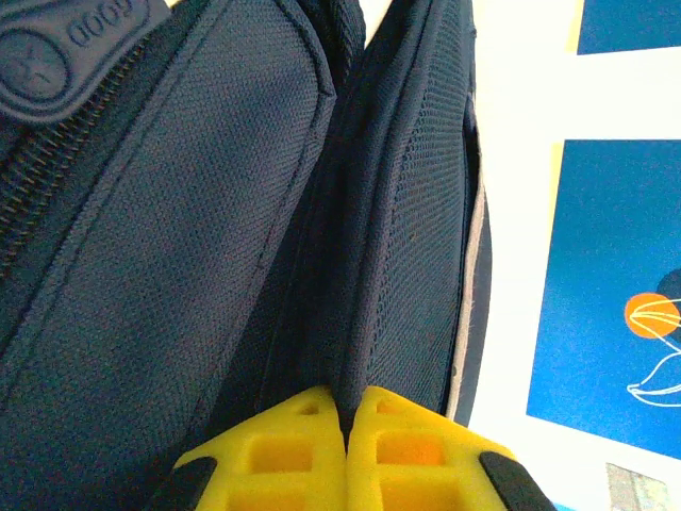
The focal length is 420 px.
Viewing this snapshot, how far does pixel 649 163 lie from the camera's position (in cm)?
53.8

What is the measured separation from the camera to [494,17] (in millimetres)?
603

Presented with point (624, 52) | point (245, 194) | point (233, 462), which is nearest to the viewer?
point (233, 462)

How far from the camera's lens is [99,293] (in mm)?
66

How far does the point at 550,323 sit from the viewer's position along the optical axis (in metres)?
0.616

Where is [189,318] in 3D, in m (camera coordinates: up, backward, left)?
(-0.012, -0.078, 0.028)

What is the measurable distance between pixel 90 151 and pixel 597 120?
64.9 centimetres

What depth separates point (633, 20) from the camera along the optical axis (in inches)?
20.81

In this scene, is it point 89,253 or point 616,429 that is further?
point 616,429

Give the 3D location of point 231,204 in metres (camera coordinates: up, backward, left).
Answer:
(0.010, -0.082, 0.022)

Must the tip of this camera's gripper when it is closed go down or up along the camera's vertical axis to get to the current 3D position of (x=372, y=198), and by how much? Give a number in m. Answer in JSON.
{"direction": "up", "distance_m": 0.046}

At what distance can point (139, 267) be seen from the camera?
7.1cm

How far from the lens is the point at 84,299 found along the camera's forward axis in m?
0.064

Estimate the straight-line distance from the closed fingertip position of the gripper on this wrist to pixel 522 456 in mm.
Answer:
694

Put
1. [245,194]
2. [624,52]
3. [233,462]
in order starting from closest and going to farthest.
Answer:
[233,462] → [245,194] → [624,52]

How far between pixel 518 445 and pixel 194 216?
72.9 cm

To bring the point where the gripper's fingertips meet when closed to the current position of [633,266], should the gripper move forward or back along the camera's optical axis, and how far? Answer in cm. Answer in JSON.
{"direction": "forward", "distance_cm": 46.5}

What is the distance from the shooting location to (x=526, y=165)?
60.7 centimetres

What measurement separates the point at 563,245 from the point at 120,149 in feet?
2.092

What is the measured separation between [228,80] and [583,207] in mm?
617

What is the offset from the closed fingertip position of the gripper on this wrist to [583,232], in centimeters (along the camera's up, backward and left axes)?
(6.6, -48.9, -33.9)

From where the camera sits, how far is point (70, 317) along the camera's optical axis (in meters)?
0.063

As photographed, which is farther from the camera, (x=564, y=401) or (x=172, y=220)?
(x=564, y=401)

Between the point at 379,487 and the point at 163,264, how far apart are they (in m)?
0.050

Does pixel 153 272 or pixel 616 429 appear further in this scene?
pixel 616 429

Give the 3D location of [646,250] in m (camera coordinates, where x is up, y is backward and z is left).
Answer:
(0.006, -0.550, -0.405)

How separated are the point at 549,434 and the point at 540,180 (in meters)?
0.386
